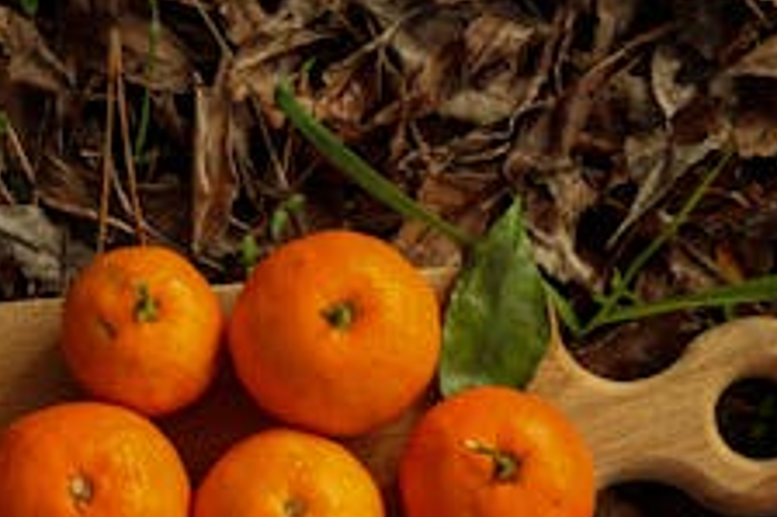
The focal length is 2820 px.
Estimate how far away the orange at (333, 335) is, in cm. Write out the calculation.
Opposite edges: (226, 333), (441, 333)
Physical size ≈ 6.3 cm
Size in the image = 441 - 226 = 215 px
Depth = focal length * physical size / size in the image = 2820 * 6.3 / 215 = 82.6 cm
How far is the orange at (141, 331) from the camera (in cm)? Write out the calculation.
Opposite edges: (146, 244), (146, 416)
Physical size ≈ 5.0 cm
Size in the image = 416 - 244 = 172 px
Depth = focal length * physical size / size in the image = 2820 * 5.0 / 172 = 82.0 cm
